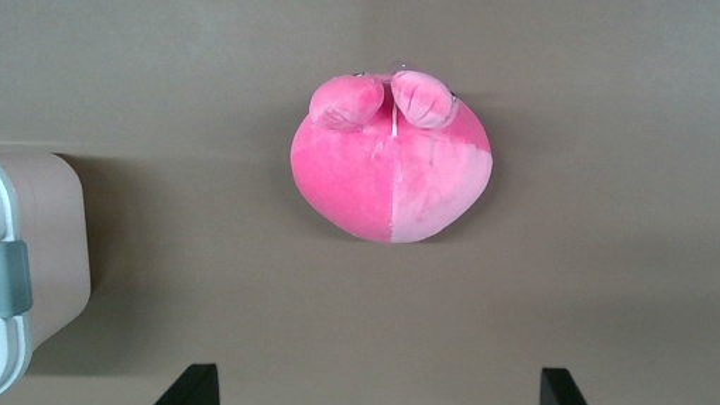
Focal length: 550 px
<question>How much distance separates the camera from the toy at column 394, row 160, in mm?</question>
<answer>That's 452 millimeters.</answer>
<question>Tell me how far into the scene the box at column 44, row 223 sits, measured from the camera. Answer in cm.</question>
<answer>The depth is 51.0 centimeters.</answer>
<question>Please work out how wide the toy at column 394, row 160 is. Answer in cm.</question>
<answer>About 18.6 centimeters.</answer>
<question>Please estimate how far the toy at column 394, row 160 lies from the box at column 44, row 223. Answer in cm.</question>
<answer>I get 34.3 centimeters.</answer>
